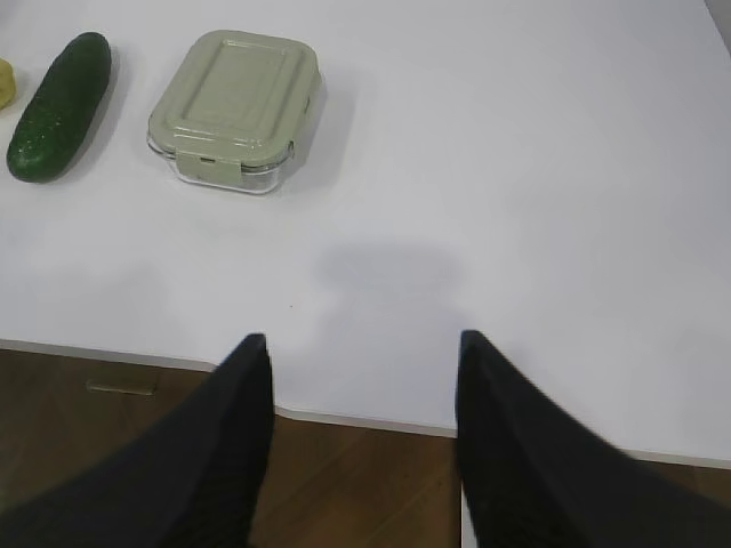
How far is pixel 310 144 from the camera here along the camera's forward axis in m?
0.478

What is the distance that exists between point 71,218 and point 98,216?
0.062 ft

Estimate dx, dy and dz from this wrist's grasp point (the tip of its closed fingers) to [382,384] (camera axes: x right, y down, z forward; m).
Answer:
(0.010, 0.059, 0.241)

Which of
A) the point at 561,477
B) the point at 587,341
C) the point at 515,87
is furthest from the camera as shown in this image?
the point at 515,87

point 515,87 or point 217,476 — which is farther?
point 515,87

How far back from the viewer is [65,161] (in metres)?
0.430

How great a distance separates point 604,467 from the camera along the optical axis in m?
0.071

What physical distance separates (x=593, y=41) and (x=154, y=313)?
511mm

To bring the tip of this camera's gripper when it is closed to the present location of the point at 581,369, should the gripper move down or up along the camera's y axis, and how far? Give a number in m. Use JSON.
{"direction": "down", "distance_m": 0.053}

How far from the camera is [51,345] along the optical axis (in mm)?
362

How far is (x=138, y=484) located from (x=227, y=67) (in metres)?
0.417

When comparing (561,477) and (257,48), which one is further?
(257,48)

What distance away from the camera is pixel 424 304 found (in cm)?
39.8

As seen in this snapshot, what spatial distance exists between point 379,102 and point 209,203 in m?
0.186

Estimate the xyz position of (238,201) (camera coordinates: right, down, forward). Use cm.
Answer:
(-10.1, -4.0, 43.7)

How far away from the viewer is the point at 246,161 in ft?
1.278

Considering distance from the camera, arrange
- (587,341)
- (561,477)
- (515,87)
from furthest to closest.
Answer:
(515,87), (587,341), (561,477)

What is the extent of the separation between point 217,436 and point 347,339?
0.301m

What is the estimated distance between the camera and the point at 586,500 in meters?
0.064

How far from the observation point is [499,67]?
1.828 ft

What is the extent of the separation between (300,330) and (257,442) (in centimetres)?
27.8

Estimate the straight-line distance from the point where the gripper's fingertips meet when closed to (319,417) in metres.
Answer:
0.247

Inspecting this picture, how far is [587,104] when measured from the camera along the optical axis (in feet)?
1.760

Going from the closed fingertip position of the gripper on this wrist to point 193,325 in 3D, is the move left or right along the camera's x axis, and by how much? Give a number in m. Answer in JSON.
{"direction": "left", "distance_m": 0.115}

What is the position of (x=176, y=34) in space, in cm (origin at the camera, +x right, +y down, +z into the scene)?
(-18.5, -21.1, 54.5)

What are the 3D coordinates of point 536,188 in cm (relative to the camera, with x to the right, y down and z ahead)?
(14.1, -5.4, 47.0)

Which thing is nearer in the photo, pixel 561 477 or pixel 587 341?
pixel 561 477
